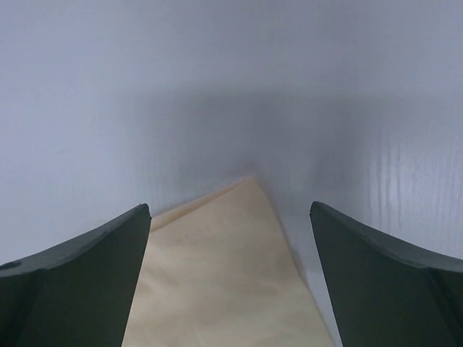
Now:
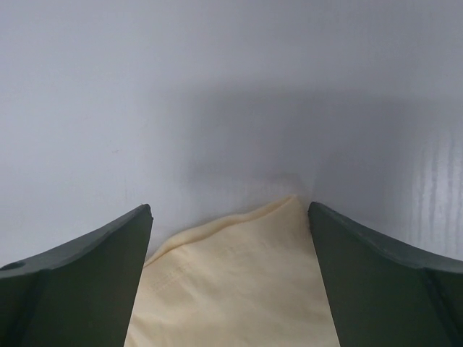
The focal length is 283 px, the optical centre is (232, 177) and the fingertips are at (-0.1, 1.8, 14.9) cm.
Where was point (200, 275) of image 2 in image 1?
[160, 265]
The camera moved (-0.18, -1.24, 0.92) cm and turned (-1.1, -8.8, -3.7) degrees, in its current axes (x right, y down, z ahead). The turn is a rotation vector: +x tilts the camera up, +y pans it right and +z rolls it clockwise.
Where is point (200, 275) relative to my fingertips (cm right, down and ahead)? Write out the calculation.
Same point in image 1: (160, 265)
Lens distortion: small
With the camera's turn undone = (160, 265) rotated by (1.1, 8.8, 3.7) degrees = (200, 253)
Shift in y = 253 − 275 = -22 px
Pixels from centre = 253 − 177 = 76 px
Depth = (focal length × move down − pixels from centre × move ahead) ÷ shift = (283 × (-1.24) − 76 × 0.92) ÷ (-22) = (-350.92 − 69.92) ÷ (-22) = -420.84 ÷ (-22) = 19.1 cm
Right of the camera = (x − centre x) × depth ÷ focal length = (200 − 232) × 19.1 ÷ 283 = -2.2 cm
Down from the camera = (y − centre y) × depth ÷ focal length = (275 − 177) × 19.1 ÷ 283 = 6.6 cm
From the fingertips = (right, down, depth) − fingertips = (-2.2, 6.6, 19.1) − (-0.1, 1.8, 14.9) = (-2.1, 4.8, 4.2) cm
Would the fingertips close on that exact spot? no
